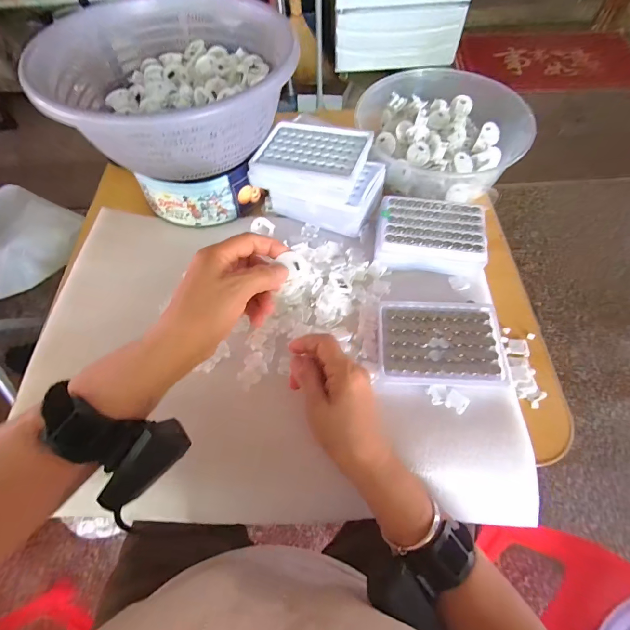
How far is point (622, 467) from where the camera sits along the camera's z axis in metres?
1.001

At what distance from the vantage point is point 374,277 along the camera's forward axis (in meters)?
0.443

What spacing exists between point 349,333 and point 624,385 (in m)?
1.228

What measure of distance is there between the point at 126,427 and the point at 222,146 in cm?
30.6

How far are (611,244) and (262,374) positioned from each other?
1.583 metres

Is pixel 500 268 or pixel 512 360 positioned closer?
pixel 512 360

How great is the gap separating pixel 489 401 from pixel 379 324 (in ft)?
0.444

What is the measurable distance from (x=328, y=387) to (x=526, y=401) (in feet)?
0.733

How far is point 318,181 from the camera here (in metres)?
0.417

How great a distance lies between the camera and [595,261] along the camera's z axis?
4.422 ft

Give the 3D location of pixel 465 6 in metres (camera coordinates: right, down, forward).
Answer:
(0.672, -1.377, 1.580)

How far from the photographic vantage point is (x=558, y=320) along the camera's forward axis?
121.6 cm

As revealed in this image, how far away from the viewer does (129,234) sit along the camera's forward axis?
1.603ft

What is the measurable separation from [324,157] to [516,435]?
370 millimetres

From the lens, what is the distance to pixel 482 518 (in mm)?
340

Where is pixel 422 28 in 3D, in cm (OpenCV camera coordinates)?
(50.1, -134.1, 165.6)

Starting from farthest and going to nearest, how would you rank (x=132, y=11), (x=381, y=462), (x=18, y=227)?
(x=18, y=227) → (x=132, y=11) → (x=381, y=462)

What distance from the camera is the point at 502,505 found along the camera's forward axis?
1.111 ft

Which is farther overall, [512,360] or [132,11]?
[132,11]

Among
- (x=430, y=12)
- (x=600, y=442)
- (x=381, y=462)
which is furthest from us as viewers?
(x=430, y=12)

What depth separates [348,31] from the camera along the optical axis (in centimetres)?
167.5

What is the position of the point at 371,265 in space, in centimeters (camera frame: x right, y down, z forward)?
(7.1, -6.3, 44.6)

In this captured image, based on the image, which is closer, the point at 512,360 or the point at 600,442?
the point at 512,360
